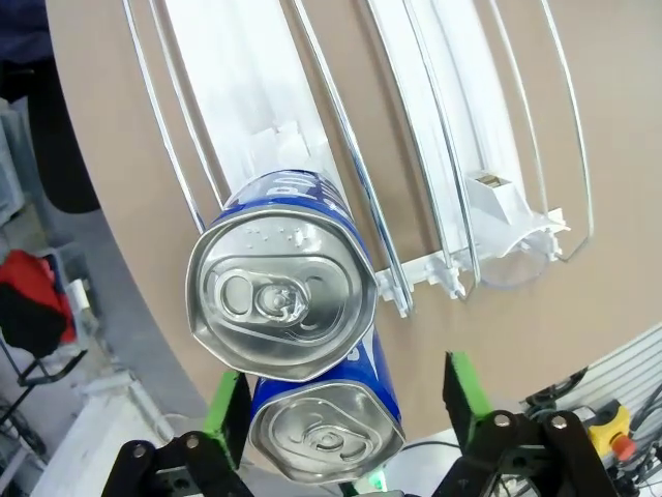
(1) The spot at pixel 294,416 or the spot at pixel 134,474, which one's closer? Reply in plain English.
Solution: Of the spot at pixel 134,474 and the spot at pixel 294,416, the one in front from the camera's view is the spot at pixel 134,474.
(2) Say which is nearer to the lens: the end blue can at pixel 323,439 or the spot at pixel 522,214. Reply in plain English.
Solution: Weighing the end blue can at pixel 323,439 against the spot at pixel 522,214 for camera distance, the nearer is the end blue can at pixel 323,439.
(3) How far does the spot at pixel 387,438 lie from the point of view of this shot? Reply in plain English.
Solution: From where the picture was taken, the spot at pixel 387,438 is about 11.9 cm away.
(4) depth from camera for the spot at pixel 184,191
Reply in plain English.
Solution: The estimated depth of the spot at pixel 184,191 from the camera is 21.9 cm.
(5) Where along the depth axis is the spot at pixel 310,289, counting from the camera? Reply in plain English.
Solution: The spot at pixel 310,289 has a depth from the camera of 9.7 cm.
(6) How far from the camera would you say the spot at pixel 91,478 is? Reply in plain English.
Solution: The spot at pixel 91,478 sits 93.4 cm from the camera.
